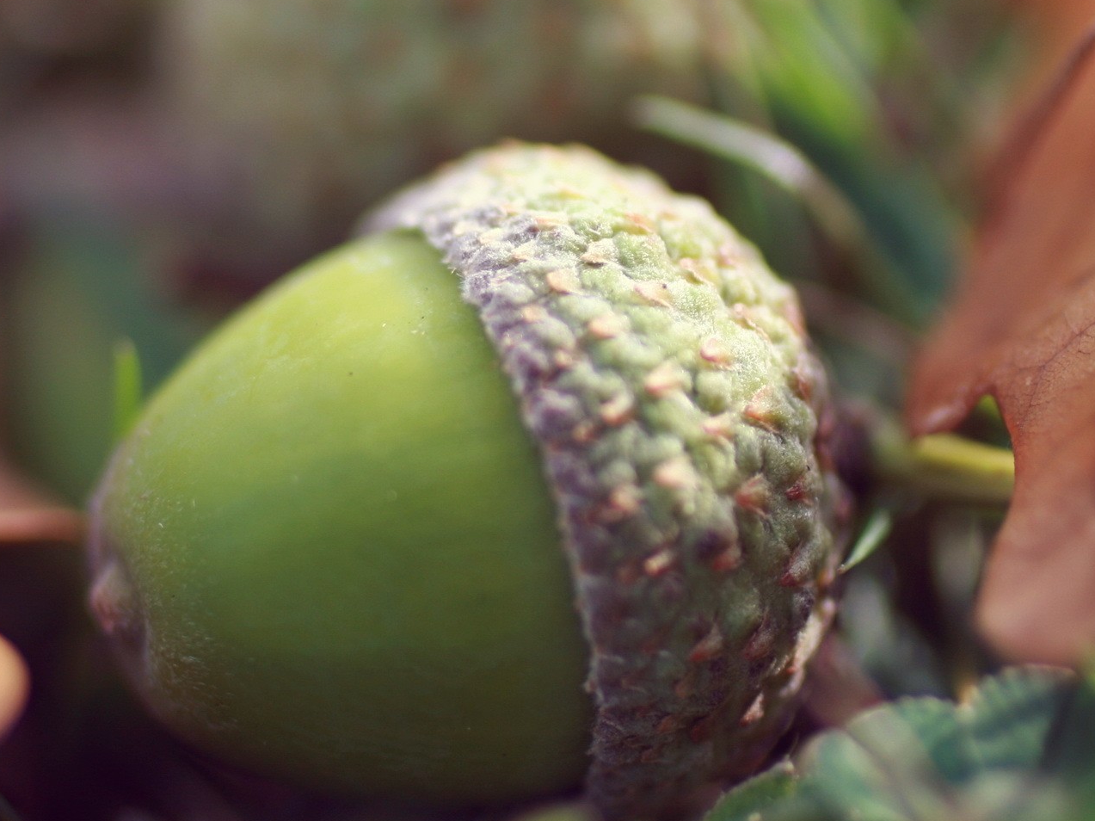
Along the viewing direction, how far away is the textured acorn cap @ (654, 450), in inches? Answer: 2.4
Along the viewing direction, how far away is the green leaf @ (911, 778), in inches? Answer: 2.0
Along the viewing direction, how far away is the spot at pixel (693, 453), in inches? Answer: 2.5
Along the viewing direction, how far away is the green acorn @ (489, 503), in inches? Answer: 2.5
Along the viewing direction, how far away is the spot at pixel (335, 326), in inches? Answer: 2.7
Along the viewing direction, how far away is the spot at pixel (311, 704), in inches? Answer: 2.5
